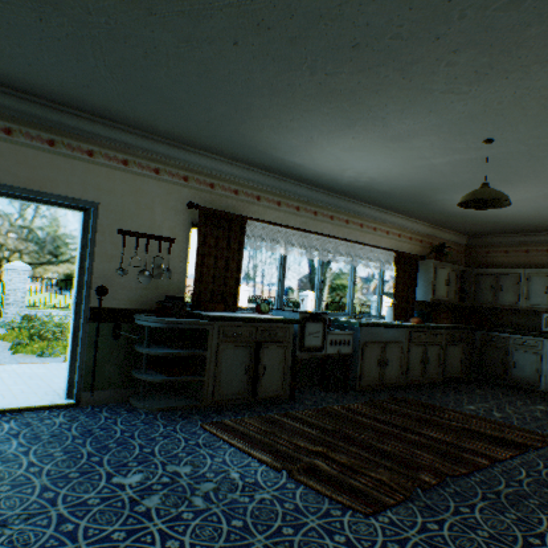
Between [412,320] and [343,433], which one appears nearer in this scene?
[343,433]

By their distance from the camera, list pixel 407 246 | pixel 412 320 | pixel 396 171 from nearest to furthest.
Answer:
pixel 396 171, pixel 412 320, pixel 407 246

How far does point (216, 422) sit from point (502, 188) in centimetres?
505

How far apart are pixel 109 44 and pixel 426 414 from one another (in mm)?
5385

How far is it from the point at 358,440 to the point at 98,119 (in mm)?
4364

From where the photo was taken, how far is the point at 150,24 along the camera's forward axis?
292 cm

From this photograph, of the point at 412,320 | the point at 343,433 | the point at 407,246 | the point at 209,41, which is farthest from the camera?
the point at 407,246

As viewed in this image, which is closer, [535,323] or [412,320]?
[412,320]

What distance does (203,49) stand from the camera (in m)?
3.18

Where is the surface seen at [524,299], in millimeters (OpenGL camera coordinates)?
(5096, -542, -8898)

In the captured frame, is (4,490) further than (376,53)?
No

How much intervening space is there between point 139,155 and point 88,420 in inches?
120

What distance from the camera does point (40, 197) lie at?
435cm

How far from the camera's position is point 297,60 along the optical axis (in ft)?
10.7

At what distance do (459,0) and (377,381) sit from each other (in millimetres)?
5649

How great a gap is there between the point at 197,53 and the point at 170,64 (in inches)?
12.2

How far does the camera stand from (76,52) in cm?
332

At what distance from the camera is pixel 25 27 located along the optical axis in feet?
9.94

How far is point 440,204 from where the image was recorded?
7367 mm

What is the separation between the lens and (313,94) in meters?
3.77

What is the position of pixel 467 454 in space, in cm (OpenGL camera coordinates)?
(190, -178, -422)

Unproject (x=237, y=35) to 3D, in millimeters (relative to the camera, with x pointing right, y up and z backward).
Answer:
(-261, 1658, -2983)

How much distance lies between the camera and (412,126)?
4.30 m
